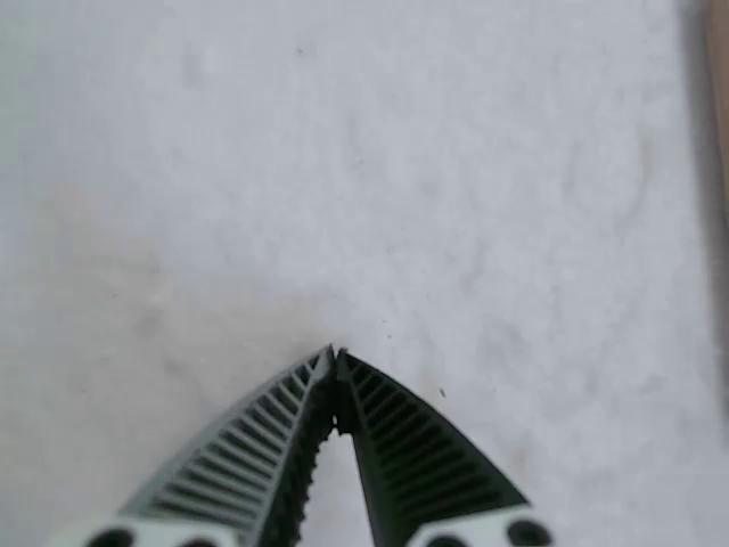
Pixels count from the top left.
Find the distance between the point at x=48, y=364 and the camera.
[1] 202 mm
[2] 138 mm
Answer: [2] 138 mm
Find the distance between the point at x=647, y=19 and the camera.
[1] 130 mm
[2] 190 mm
Answer: [1] 130 mm
Find the distance between the point at x=434, y=258 and the camera.
[1] 133 mm
[2] 79 mm
Answer: [1] 133 mm
Find the distance between the point at x=403, y=255 and the camera.
[1] 66 mm
[2] 551 mm
[3] 134 mm
[4] 271 mm
Answer: [3] 134 mm
Find the distance between the point at x=529, y=343 and the camera.
[1] 276 mm
[2] 133 mm
Answer: [2] 133 mm
Find the distance between the point at x=393, y=48 and the camera.
[1] 351 mm
[2] 216 mm
[3] 132 mm
[4] 81 mm
Answer: [3] 132 mm
